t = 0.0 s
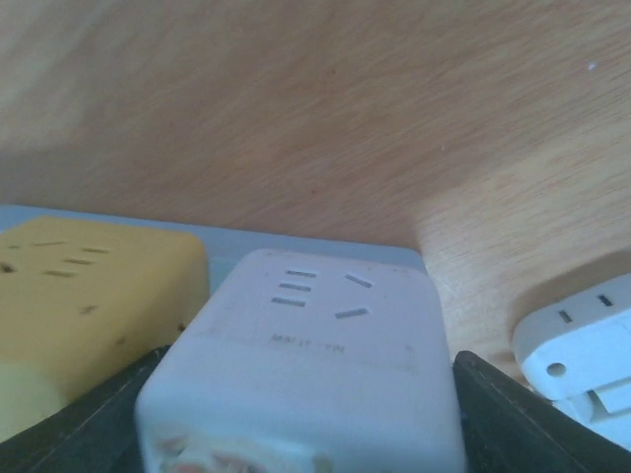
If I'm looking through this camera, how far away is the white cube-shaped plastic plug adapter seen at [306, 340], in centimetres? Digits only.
7.8
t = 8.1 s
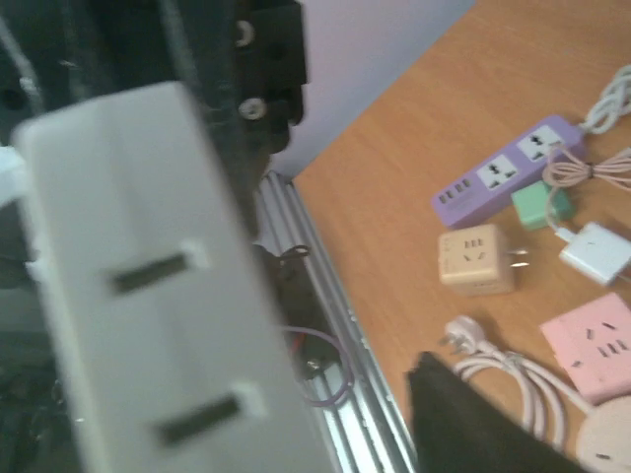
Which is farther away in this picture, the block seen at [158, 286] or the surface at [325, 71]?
surface at [325, 71]
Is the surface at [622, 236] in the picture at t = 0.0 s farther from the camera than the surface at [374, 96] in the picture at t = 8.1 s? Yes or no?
no
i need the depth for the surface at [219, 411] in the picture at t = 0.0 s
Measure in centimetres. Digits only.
6.3
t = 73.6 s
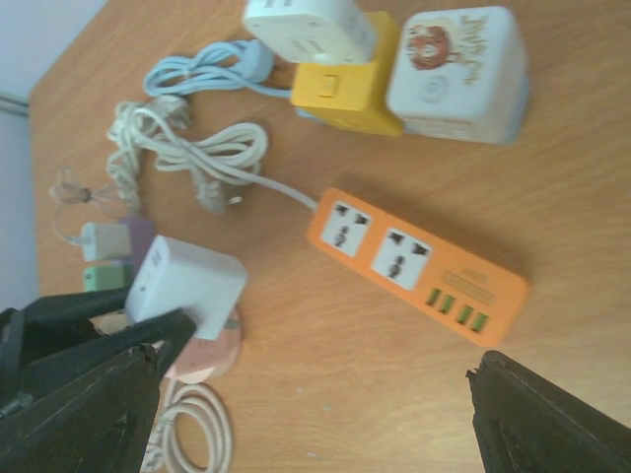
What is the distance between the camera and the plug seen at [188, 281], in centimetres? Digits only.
20.7
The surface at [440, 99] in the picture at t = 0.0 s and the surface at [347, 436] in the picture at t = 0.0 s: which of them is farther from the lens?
surface at [440, 99] in the picture at t = 0.0 s
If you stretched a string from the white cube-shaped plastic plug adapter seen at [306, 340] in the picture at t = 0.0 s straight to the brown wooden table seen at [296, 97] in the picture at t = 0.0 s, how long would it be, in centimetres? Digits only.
7.9
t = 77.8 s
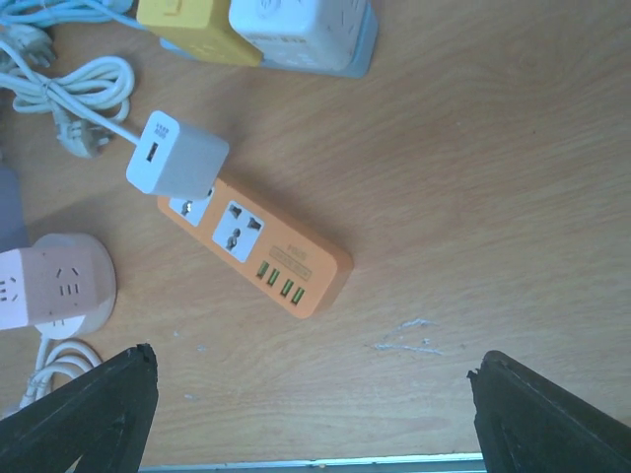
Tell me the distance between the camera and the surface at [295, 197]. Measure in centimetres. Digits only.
29.2
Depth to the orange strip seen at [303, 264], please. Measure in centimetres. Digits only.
25.5
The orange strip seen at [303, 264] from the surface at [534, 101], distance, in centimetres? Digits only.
17.1
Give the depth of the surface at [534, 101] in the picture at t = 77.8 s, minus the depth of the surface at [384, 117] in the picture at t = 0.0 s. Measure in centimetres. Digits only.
10.7
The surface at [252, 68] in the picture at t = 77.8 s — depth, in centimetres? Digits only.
30.7
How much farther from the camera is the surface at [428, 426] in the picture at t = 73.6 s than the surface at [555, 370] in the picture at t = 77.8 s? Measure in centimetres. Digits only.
5.5
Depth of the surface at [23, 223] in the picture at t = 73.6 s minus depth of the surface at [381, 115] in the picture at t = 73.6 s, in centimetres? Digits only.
48.4
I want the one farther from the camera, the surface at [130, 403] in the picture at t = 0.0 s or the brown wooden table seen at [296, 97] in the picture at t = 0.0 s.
brown wooden table seen at [296, 97] in the picture at t = 0.0 s
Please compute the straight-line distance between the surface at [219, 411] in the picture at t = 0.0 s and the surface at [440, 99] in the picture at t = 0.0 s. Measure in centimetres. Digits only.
10.3
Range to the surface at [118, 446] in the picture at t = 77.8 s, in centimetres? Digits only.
8.0
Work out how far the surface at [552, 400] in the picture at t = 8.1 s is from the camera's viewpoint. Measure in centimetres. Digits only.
32.6
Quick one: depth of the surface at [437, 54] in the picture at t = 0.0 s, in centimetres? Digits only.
11.2
